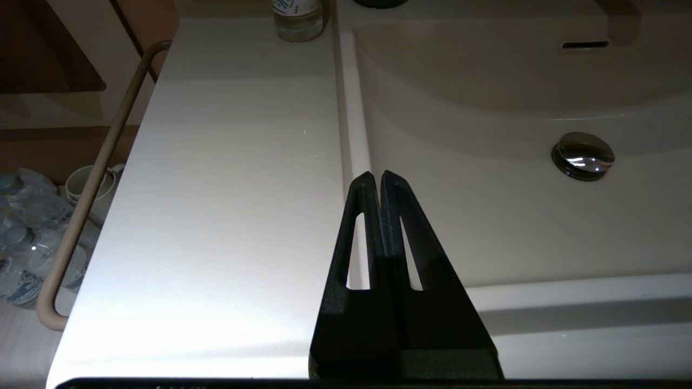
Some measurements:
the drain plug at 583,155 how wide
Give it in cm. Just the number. 6.9
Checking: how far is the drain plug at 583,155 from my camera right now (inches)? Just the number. 17.9
